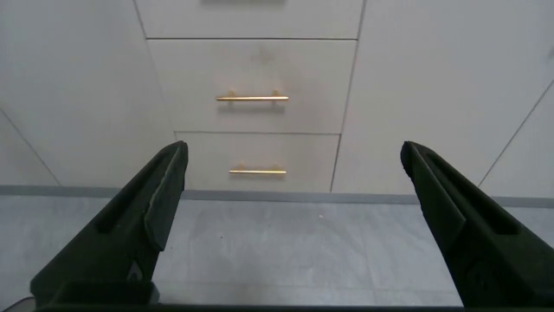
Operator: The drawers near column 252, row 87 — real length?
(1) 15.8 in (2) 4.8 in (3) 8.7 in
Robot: 1
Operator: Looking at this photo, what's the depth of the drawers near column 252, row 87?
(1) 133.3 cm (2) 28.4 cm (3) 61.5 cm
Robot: 3
